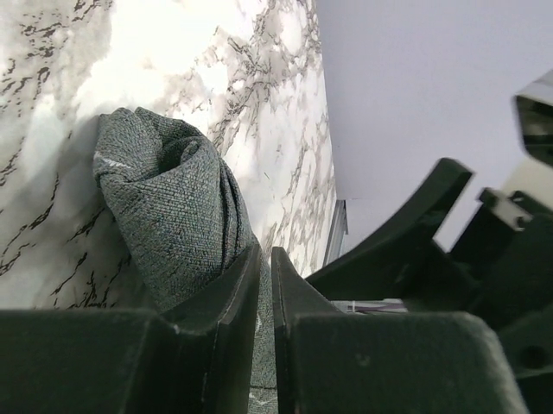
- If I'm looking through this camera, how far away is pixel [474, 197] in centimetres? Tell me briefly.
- Pixel [474, 197] sits about 60.3 cm away.
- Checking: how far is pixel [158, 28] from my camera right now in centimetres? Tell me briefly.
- Approximately 14.5 cm.
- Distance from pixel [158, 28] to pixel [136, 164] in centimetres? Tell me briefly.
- 7.5 cm or so.
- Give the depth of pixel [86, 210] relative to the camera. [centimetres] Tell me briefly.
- Its depth is about 11.3 cm.
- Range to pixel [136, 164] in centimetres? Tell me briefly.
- Maybe 10.7 cm.
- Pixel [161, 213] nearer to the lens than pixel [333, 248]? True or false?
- True.
